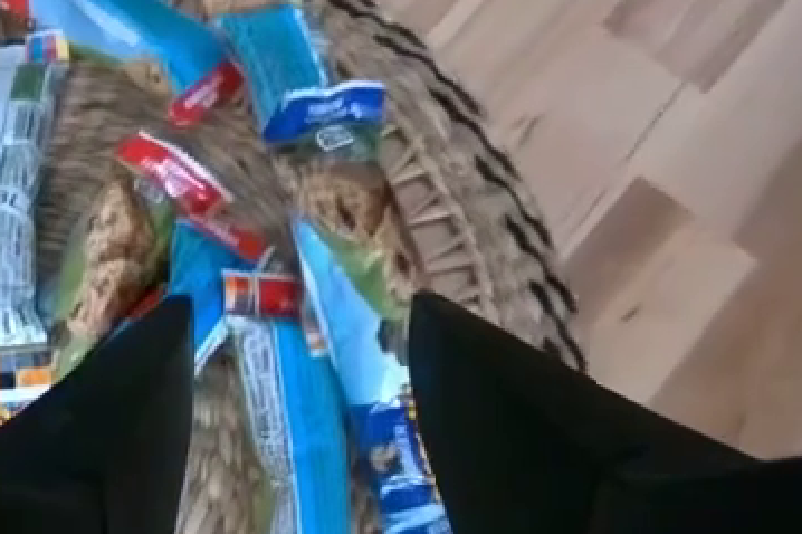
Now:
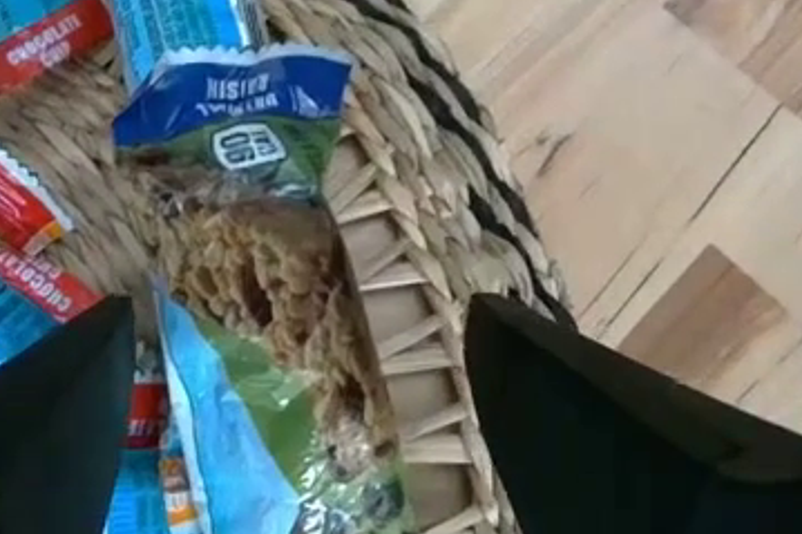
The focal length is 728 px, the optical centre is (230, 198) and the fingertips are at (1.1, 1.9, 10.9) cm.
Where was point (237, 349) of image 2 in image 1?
[339, 243]
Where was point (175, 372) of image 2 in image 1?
[305, 261]
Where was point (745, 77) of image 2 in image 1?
[658, 65]
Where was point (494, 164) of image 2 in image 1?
[489, 139]
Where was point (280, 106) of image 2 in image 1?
[349, 115]
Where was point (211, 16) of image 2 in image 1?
[303, 68]
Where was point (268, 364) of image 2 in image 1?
[355, 249]
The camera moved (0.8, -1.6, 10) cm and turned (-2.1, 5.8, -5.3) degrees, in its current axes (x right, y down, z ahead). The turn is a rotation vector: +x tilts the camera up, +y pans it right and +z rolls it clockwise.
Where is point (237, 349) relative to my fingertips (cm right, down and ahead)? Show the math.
Same point in image 1: (339, 243)
Lens distortion: small
With the camera's turn undone = (339, 243) rotated by (2.1, -5.8, 5.3) degrees = (261, 222)
Disparity in y = 222 - 349 = -127 px
Pixels from centre = 222 - 198 = 24 px
Depth = (focal length × move down - pixels from centre × move ahead) / disparity = (728 × (-1.6) - 24 × 10) / (-127) = (-1164.8 - 240) / (-127) = -1404.8 / (-127) = 11.1 cm
Right of the camera = (x - centre x) × depth / focal length = (237 - 230) × 11.1 / 728 = 0.1 cm
Down from the camera = (y - centre y) × depth / focal length = (349 - 198) × 11.1 / 728 = 2.3 cm
Offset = (right, down, depth) - fingertips = (0.1, 2.3, 11.1) - (1.1, 1.9, 10.9) = (-1.0, 0.4, 0.2) cm
Between the fingers? yes
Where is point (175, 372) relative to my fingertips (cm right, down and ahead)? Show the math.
Same point in image 1: (305, 261)
Lens distortion: small
With the camera's turn undone = (305, 261) rotated by (2.1, -5.8, 5.3) degrees = (226, 237)
Disparity in y = 237 - 372 = -135 px
Pixels from centre = 237 - 198 = 39 px
Depth = (focal length × move down - pixels from centre × move ahead) / disparity = (728 × (-1.6) - 39 × 10) / (-135) = (-1164.8 - 390) / (-135) = -1554.8 / (-135) = 11.5 cm
Right of the camera = (x - centre x) × depth / focal length = (175 - 230) × 11.5 / 728 = -0.9 cm
Down from the camera = (y - centre y) × depth / focal length = (372 - 198) × 11.5 / 728 = 2.7 cm
Offset = (right, down, depth) - fingertips = (-0.9, 2.7, 11.5) - (1.1, 1.9, 10.9) = (-2.0, 0.8, 0.6) cm
Between the fingers? maybe
